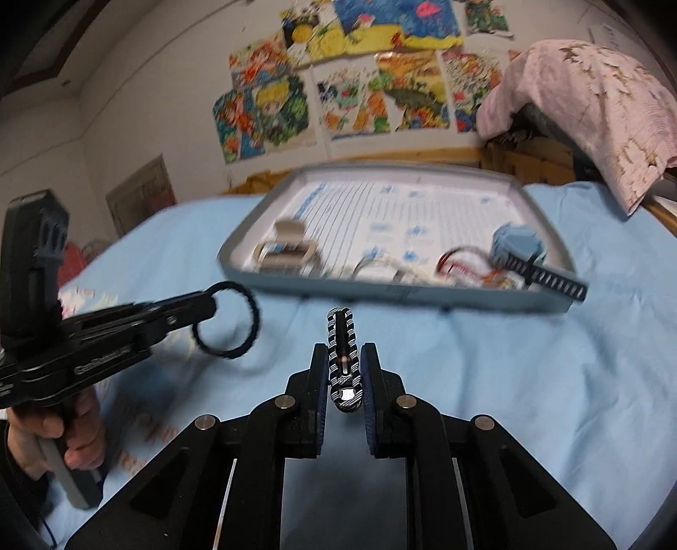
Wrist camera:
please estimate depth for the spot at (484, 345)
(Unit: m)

That's 0.162 m.

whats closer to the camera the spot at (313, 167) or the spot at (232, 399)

The spot at (232, 399) is in front.

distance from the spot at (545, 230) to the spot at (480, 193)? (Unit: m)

approx 0.137 m

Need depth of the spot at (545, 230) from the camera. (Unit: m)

Roughly 0.226 m.

